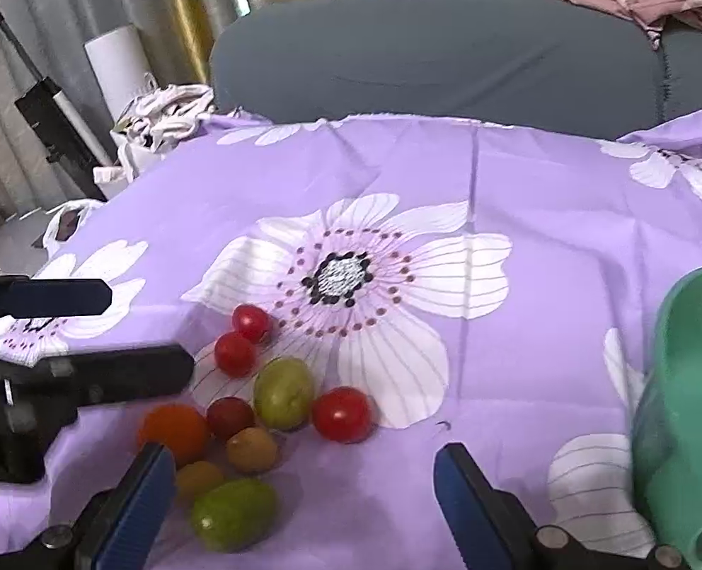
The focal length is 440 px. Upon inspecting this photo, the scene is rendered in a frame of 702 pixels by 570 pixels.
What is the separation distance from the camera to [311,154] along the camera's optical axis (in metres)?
0.521

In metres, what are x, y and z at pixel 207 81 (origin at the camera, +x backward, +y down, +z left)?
(-1.162, -0.627, 0.413)

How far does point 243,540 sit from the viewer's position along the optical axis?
0.565 ft

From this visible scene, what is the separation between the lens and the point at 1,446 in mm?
67

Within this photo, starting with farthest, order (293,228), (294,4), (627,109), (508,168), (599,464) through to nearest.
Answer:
1. (294,4)
2. (627,109)
3. (508,168)
4. (293,228)
5. (599,464)

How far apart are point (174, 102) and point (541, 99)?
2.180ft

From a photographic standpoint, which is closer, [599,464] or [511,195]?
[599,464]

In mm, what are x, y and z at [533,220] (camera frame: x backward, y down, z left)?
(-358, -59, -161)

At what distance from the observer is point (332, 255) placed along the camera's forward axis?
1.082 ft

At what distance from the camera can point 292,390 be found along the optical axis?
0.757ft

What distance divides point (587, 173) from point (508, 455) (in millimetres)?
361

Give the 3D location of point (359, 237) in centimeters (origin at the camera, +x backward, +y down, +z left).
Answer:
(-33.4, -3.7, -0.7)

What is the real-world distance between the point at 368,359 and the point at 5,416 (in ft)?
0.716

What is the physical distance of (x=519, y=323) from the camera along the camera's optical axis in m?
0.254

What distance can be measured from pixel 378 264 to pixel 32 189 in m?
2.146

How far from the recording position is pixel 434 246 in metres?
0.310

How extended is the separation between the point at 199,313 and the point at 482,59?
1.759ft

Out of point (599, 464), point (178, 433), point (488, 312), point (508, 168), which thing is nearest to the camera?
point (599, 464)

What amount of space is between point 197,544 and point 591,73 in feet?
2.266

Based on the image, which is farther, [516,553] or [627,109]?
[627,109]

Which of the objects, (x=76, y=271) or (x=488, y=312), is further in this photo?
(x=76, y=271)

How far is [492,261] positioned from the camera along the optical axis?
291 mm

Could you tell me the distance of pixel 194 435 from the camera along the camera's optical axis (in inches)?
8.35
